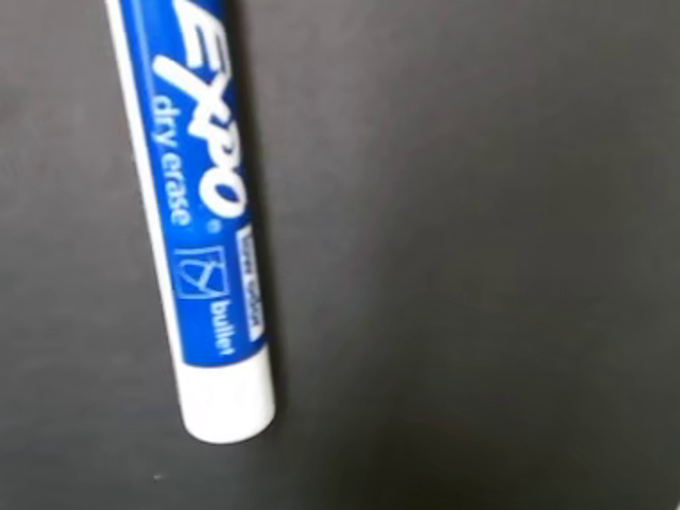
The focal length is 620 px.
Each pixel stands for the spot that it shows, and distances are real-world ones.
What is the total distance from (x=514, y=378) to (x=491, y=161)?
0.049 meters

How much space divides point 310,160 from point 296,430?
0.062 m

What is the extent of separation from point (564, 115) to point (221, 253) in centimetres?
6.6

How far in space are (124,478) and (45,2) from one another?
0.101 m

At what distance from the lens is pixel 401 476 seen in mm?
147

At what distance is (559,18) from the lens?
0.356 feet

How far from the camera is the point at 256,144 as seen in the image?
111 millimetres

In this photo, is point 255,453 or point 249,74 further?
point 255,453

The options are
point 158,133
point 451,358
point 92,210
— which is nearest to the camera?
point 158,133

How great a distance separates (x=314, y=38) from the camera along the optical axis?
10.5 centimetres

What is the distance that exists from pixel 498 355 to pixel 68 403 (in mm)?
93

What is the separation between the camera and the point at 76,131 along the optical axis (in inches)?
4.19

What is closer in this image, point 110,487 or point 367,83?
point 367,83

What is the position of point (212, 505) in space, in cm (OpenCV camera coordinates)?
(-3.0, 6.0, 14.5)

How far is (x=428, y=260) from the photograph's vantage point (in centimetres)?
12.4

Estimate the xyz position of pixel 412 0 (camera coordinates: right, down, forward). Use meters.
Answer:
(0.012, -0.042, 0.105)

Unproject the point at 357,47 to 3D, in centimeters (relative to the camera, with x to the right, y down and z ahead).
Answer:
(0.3, -3.5, 10.7)

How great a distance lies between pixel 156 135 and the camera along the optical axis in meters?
0.092

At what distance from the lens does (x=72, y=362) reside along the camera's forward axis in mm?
125

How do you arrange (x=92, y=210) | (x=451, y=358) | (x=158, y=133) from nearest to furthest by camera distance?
(x=158, y=133)
(x=92, y=210)
(x=451, y=358)

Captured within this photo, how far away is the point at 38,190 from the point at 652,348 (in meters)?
0.128

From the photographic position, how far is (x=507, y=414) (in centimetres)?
14.2

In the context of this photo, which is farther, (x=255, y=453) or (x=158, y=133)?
(x=255, y=453)
